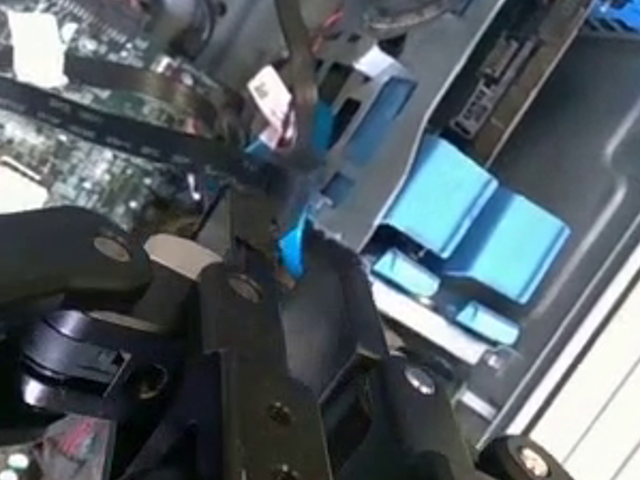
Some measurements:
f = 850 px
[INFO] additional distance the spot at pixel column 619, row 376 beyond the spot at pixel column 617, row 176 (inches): 8.4
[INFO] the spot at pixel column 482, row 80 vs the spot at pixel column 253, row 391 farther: spot at pixel column 482, row 80
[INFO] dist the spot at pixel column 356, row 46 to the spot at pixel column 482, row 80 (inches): 2.3
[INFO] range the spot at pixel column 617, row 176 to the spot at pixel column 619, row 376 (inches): 9.7
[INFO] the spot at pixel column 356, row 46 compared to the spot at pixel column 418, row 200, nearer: spot at pixel column 418, row 200
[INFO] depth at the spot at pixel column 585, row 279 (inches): 10.1
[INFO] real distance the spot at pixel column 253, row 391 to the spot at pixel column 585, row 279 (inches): 7.2
